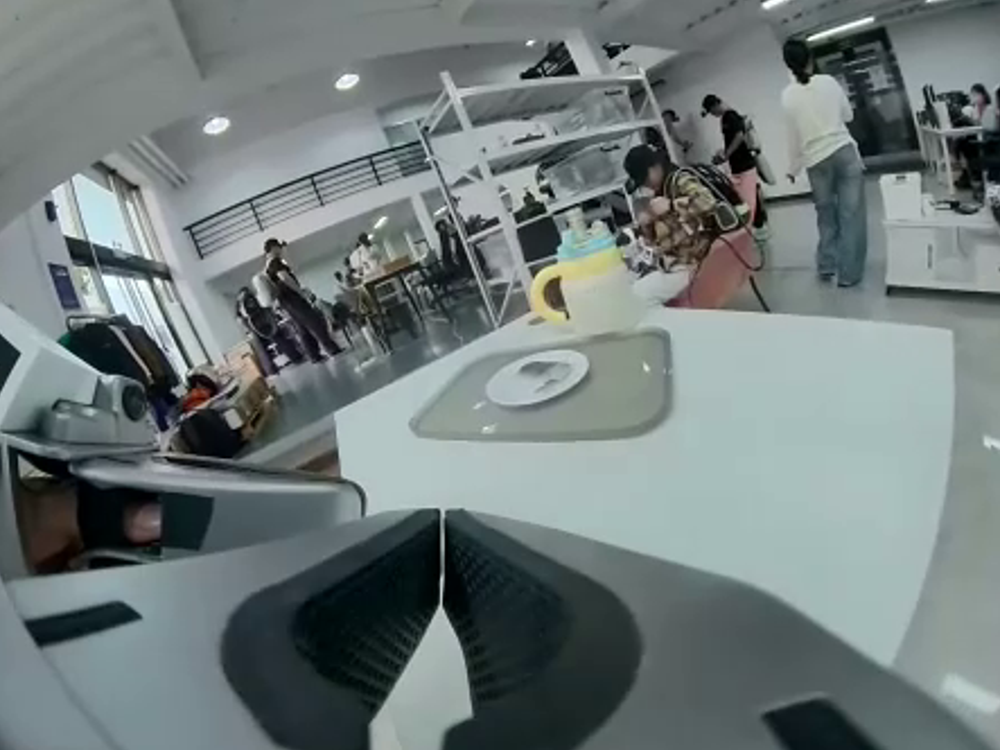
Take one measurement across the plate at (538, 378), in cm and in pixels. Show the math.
Actual size ~ 15.2 cm
Edge pixels: (486, 394), (588, 364)
Apparent size = sqrt((588 - 486)**2 + (394 - 364)**2) = 106 px
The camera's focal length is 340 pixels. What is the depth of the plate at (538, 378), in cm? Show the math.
Distance = focal length * actual size / apparent size = 340 * 15.2 / 106 = 48.8 cm
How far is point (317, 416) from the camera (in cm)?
236.6
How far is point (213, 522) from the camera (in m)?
0.092
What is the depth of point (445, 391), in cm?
58.0
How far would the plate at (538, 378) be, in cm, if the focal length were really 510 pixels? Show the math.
Distance = focal length * actual size / apparent size = 510 * 15.2 / 106 = 73.1 cm
